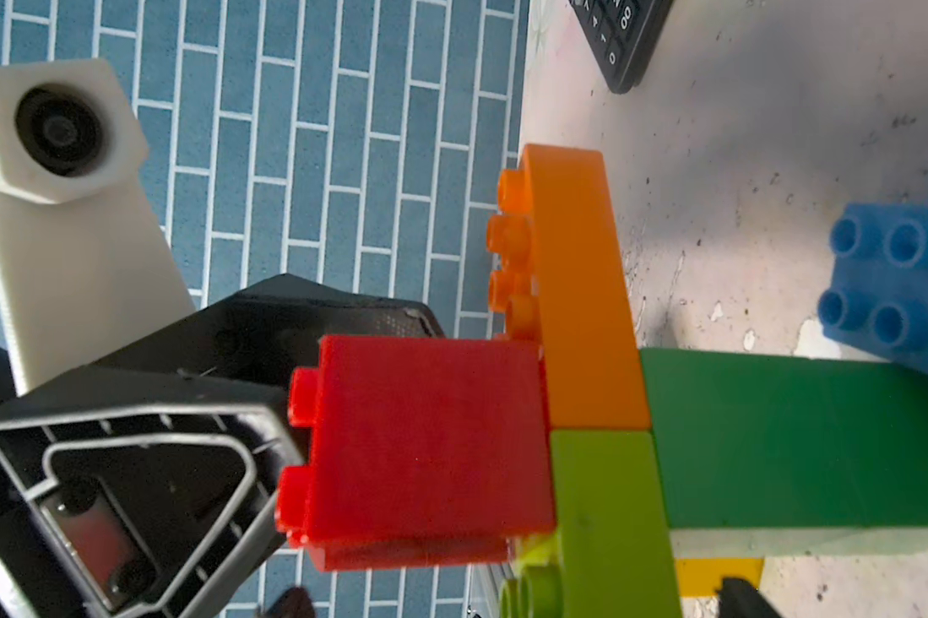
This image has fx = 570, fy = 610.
A sideways reach starts at the green brick @ 825,448 and ends at the lime brick @ 607,544. Which image direction is that, right or left?
a: left
b: right
-> a
If detections are sorted by top-left-origin y in ascending order, which comes first, the lime brick @ 607,544 or the red brick @ 421,448?
a: the red brick
b: the lime brick
-> a
In a horizontally flipped copy of this image, which side of the red brick @ 421,448 would the green brick @ 825,448 be on, right or left?
a: right
b: left
-> b
If the photo is rotated 180 degrees, on which side of the lime brick @ 607,544 does the red brick @ 421,448 appear, left or right?
a: left
b: right
-> b
If you read the image row by row starting at the bottom edge, which of the lime brick @ 607,544 or the red brick @ 421,448 comes up first?
a: the lime brick
b: the red brick
-> a
